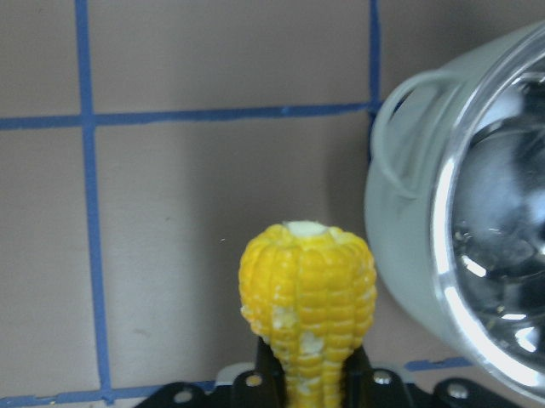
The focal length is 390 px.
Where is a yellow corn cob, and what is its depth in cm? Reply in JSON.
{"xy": [307, 275], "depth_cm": 11.9}
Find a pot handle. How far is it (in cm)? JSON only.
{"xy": [428, 76], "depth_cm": 22.6}
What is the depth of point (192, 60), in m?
0.333
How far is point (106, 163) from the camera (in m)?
0.335
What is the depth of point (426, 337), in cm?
36.9
